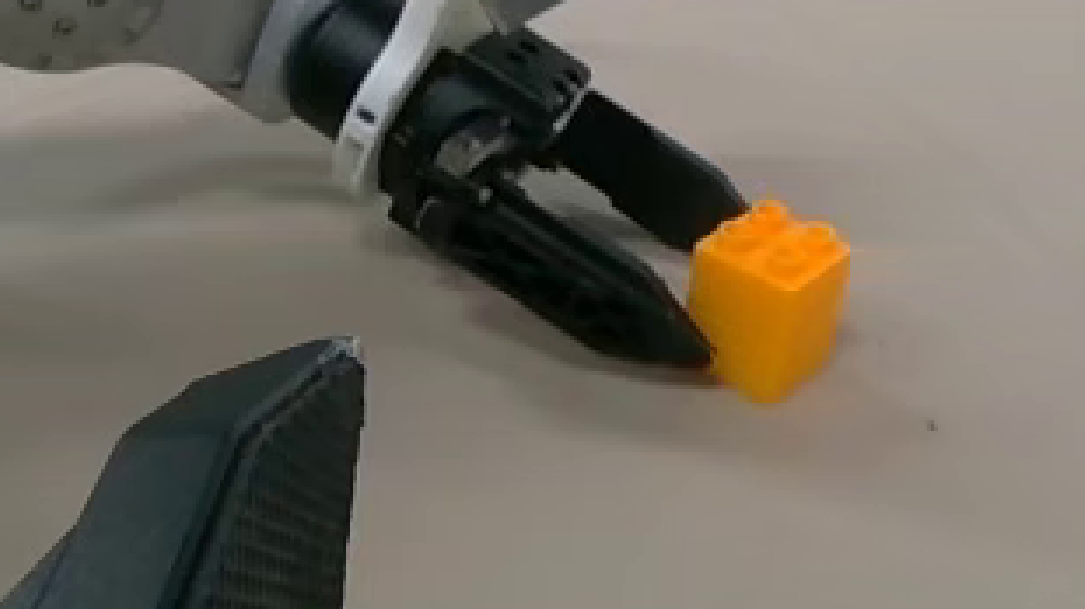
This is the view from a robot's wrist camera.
Camera-to-yellow-orange cube range? A rough figure will do.
344 millimetres.
Tell me the width of the yellow-orange cube in the real world. A rough figure will do.
40 millimetres.
